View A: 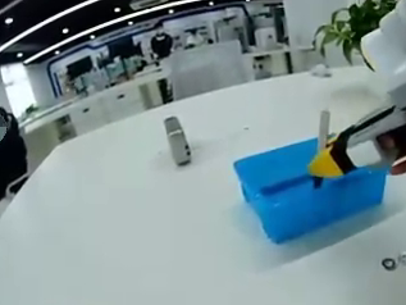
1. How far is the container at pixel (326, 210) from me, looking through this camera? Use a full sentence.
The distance between the lens and the container at pixel (326, 210) is 27 cm.
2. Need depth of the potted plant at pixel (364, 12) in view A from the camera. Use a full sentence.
The potted plant at pixel (364, 12) in view A has a depth from the camera of 57 cm.
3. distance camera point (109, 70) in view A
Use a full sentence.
From where the picture was taken, point (109, 70) in view A is about 471 cm away.
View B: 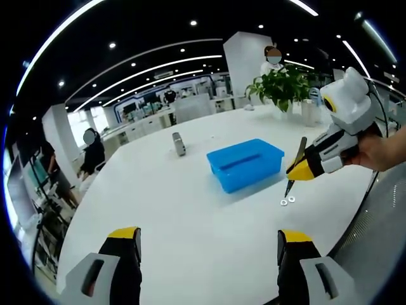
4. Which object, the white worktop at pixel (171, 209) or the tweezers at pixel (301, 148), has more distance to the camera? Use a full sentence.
Of the white worktop at pixel (171, 209) and the tweezers at pixel (301, 148), the camera is farther from the white worktop.
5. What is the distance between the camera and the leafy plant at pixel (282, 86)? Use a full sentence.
Looking through the camera, the leafy plant at pixel (282, 86) is about 50 cm away.
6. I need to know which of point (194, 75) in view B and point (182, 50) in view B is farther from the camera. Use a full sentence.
From the camera's viewpoint, the farther of point (194, 75) in view B and point (182, 50) in view B is point (194, 75) in view B.
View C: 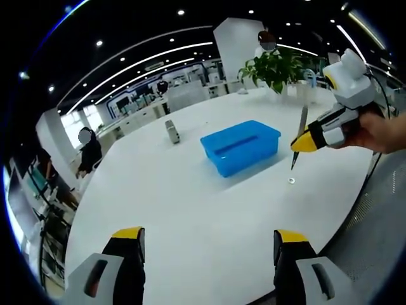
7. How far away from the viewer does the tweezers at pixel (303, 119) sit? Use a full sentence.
The picture puts the tweezers at pixel (303, 119) at a depth of 17 cm.
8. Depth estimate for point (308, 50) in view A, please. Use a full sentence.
The distance between the lens and point (308, 50) in view A is 302 cm.
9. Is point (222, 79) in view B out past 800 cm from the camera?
Nope
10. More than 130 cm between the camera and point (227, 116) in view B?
Nope
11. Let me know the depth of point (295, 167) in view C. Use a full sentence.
The range from the camera to point (295, 167) in view C is 25 cm.
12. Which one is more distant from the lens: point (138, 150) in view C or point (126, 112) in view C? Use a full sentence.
Comparing how far point (138, 150) in view C and point (126, 112) in view C are from the camera, the farther is point (126, 112) in view C.
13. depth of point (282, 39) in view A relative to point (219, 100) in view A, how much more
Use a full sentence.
The depth gap between point (219, 100) in view A and the farther point (282, 39) in view A is 257 cm.
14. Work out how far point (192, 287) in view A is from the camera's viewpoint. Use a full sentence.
The estimated depth of point (192, 287) in view A from the camera is 25 cm.
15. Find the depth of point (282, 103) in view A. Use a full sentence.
The distance between the lens and point (282, 103) in view A is 75 cm.
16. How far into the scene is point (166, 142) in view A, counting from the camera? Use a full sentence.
The camera depth at point (166, 142) in view A is 67 cm.
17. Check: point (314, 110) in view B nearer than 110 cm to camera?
Yep
